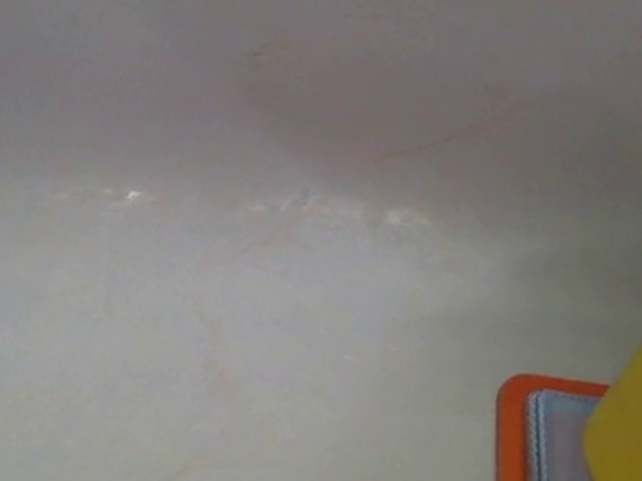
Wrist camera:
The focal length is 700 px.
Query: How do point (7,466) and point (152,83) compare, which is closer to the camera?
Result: point (7,466)
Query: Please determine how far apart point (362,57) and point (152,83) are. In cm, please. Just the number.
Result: 6.1
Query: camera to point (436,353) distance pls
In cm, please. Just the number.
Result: 17.1
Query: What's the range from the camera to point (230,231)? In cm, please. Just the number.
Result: 17.3
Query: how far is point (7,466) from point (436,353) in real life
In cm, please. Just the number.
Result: 10.1
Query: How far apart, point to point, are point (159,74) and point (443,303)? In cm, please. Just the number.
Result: 9.6
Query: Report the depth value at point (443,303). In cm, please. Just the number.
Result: 17.7
